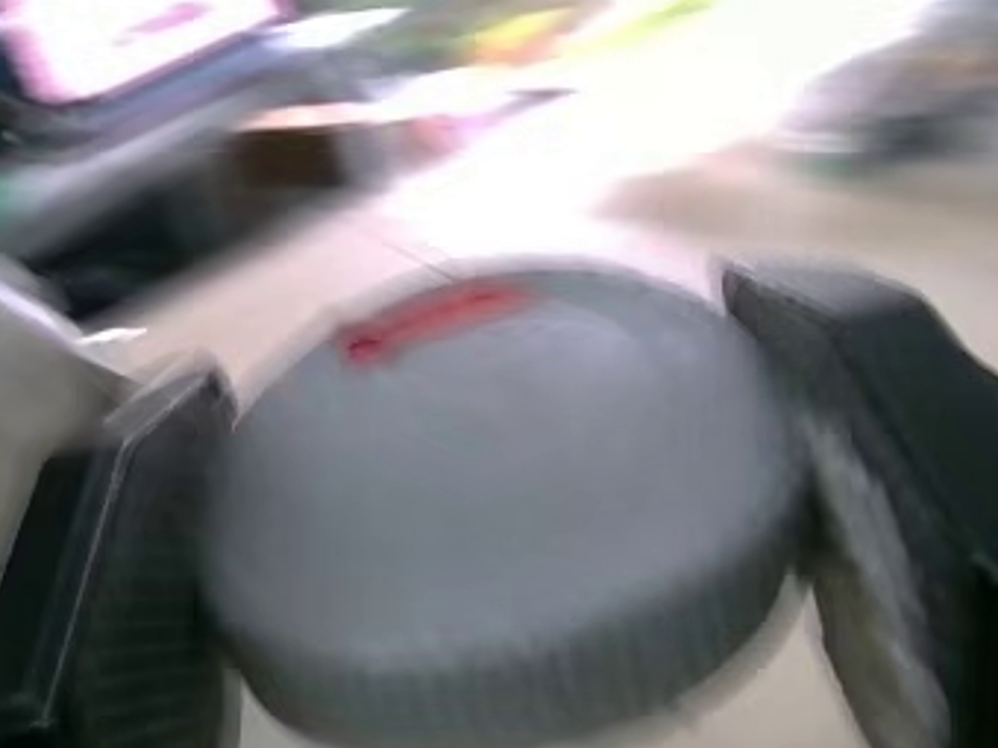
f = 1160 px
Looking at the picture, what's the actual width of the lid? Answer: 4.3 centimeters.
